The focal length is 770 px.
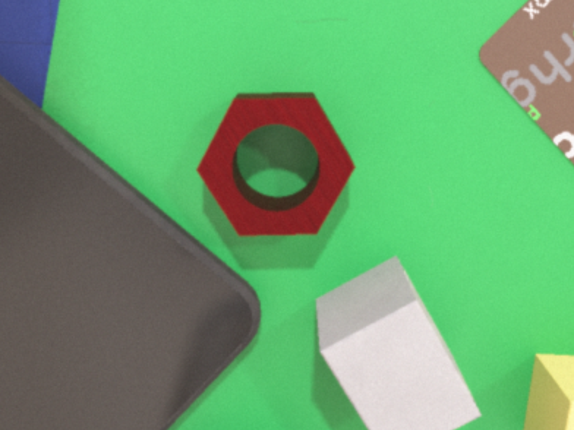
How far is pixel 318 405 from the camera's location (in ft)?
0.70

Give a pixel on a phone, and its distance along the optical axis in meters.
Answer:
[19, 258], 0.195 meters

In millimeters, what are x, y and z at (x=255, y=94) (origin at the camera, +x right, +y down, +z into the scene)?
(-7, -29, 188)

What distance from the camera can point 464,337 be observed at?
208 mm

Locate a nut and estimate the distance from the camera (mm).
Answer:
(262, 206), 185 mm

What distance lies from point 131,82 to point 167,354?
0.07 m

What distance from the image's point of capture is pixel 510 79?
0.627ft

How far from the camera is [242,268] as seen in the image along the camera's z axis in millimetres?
204

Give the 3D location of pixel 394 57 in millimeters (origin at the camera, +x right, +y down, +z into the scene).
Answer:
(26, -38, 191)

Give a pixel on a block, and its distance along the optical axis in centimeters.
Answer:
(393, 360), 17.1 centimeters

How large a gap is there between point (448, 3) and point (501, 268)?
69 mm

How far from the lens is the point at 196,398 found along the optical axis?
8.09 inches

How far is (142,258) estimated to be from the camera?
0.639 ft

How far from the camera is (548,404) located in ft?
0.64

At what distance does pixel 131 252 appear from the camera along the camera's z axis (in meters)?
0.20
